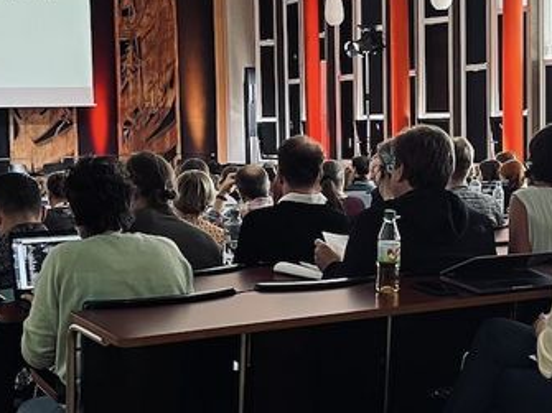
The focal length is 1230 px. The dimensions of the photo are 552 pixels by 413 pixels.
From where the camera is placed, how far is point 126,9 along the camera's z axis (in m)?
17.6

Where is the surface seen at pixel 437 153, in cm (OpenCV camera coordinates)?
(52, -17, 395)

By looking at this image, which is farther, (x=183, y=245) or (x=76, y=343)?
(x=183, y=245)

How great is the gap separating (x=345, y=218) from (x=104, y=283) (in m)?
1.41

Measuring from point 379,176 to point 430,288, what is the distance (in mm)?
868

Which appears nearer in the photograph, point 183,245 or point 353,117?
point 183,245

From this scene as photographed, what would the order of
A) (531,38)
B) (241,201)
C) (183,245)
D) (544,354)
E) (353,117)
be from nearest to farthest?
(544,354) < (183,245) < (241,201) < (531,38) < (353,117)

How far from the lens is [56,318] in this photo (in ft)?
11.2

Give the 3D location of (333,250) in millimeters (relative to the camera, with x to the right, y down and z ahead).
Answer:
(204, 156, 4322)

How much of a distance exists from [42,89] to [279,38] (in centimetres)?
369

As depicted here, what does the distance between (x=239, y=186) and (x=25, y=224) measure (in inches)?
96.5

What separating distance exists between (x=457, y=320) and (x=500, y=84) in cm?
941

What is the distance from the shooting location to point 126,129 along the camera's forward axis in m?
17.7

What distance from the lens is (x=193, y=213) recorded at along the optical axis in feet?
17.6

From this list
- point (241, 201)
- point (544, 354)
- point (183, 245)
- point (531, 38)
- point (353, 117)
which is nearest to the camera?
point (544, 354)

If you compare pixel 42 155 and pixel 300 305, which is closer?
pixel 300 305

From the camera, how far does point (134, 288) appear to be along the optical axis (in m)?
3.51

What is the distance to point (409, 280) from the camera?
3.77m

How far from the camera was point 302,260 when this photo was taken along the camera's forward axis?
456 centimetres

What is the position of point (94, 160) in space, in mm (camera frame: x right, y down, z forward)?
(-546, -140, 3747)

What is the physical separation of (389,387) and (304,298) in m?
0.49

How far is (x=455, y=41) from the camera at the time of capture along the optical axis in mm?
13669

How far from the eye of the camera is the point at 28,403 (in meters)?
3.64
